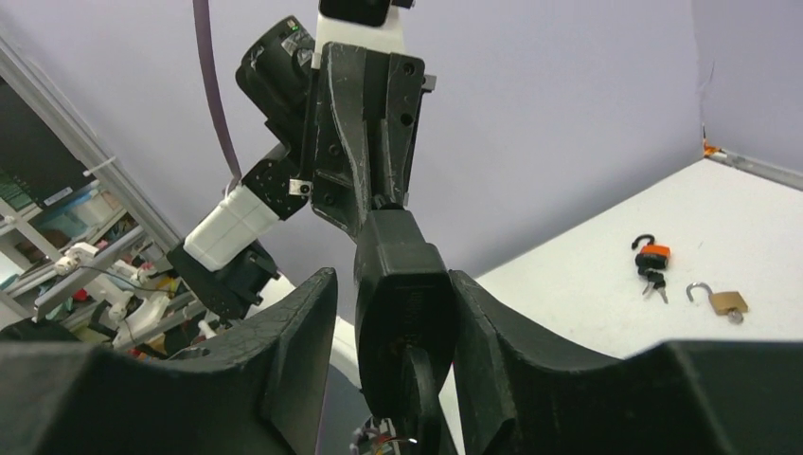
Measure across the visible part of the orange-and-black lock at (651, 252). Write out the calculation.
True size ~ 5.4 cm
Opposite edges: (635, 256), (668, 248)
Size in the image = sqrt((668 - 635)**2 + (256 - 248)**2) = 34 px
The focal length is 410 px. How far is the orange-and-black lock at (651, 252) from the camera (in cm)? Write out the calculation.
Depth = focal length * true size / size in the image = 410 * 5.4 / 34 = 65.1 cm
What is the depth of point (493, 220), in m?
0.859
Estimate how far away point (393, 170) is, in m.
0.214
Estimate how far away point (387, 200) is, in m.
0.197
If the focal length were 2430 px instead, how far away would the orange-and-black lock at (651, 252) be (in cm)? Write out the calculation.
Depth = focal length * true size / size in the image = 2430 * 5.4 / 34 = 385.9 cm
